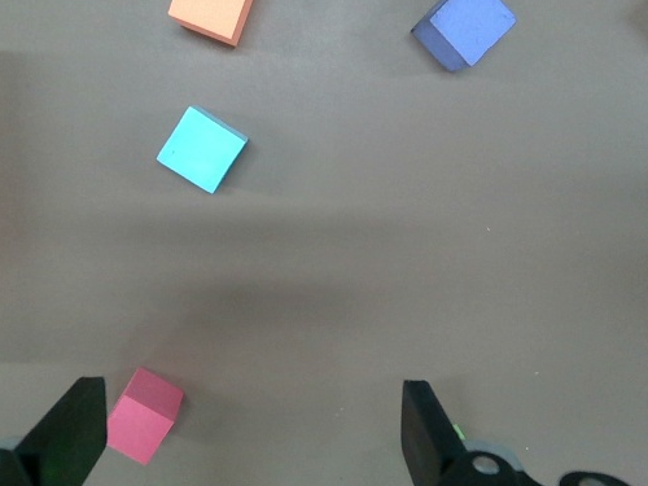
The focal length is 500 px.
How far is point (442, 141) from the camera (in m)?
0.53
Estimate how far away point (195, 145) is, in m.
0.46
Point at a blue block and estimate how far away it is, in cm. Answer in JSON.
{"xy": [201, 149], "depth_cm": 46.5}
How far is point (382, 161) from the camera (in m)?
0.53
